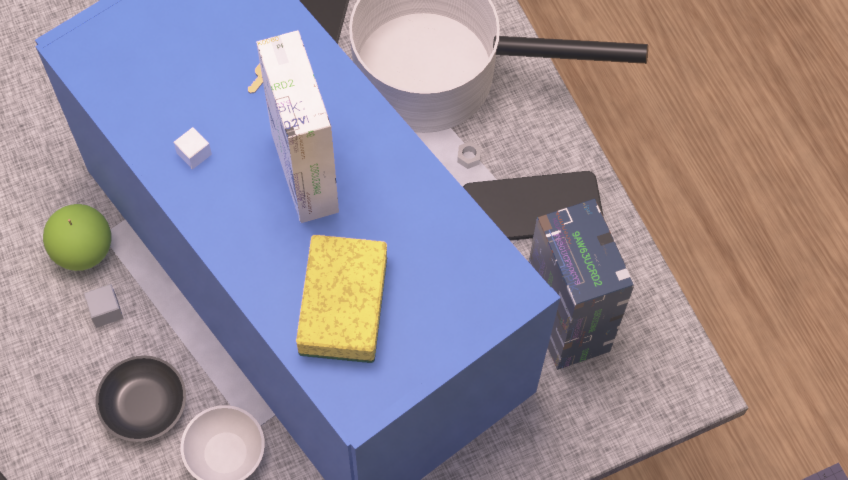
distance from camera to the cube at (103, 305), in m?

1.61

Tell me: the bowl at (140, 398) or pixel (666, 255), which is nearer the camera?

bowl at (140, 398)

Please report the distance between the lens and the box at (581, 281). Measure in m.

1.45

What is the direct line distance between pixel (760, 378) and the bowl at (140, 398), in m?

1.29

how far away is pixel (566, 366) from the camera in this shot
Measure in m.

1.61

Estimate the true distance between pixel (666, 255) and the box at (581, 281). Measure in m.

1.21

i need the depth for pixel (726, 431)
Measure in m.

2.50

